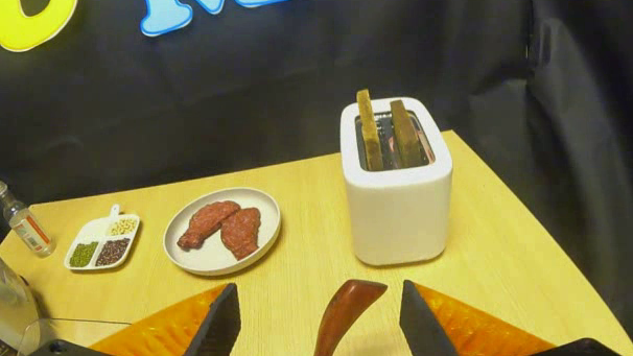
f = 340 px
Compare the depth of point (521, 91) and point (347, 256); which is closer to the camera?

point (347, 256)

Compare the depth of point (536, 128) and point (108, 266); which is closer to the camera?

point (108, 266)

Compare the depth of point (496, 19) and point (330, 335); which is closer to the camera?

point (330, 335)

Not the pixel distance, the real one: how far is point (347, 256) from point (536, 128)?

about 621 mm

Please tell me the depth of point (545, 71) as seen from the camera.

about 635 mm

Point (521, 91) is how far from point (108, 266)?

about 999 mm

